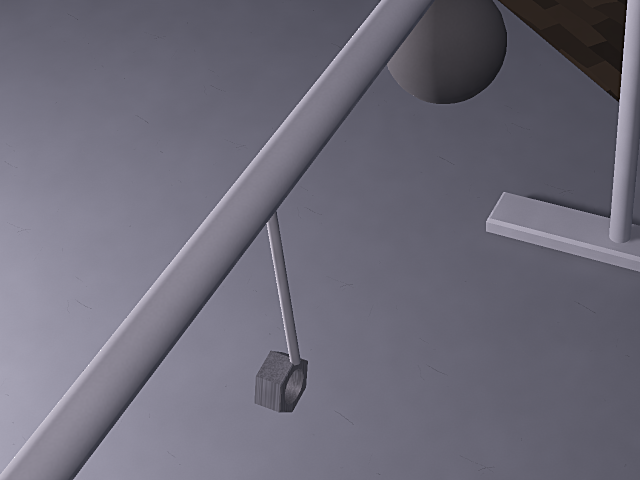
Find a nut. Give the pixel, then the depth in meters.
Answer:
(280, 382), 0.367 meters

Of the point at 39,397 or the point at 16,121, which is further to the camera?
the point at 16,121

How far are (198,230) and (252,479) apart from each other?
398 mm

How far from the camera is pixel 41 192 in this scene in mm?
874

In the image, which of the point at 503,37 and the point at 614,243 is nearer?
the point at 503,37

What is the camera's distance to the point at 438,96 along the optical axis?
1.333ft

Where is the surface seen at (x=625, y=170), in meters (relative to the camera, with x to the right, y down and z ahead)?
(0.173, -0.039, 0.729)

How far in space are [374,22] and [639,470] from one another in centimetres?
38.2

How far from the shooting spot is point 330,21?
3.252 ft

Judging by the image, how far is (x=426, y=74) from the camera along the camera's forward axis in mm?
399

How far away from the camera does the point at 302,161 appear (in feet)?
1.074

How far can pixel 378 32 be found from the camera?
0.359m

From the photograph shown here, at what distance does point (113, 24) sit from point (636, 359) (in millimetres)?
512

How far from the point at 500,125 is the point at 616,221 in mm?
148

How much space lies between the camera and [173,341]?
289 mm

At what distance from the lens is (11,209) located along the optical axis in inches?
34.03

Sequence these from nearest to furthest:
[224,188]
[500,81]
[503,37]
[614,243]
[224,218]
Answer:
[224,218] → [503,37] → [614,243] → [224,188] → [500,81]

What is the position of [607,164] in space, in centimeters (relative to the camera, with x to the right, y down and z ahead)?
(18.8, -4.9, 83.9)
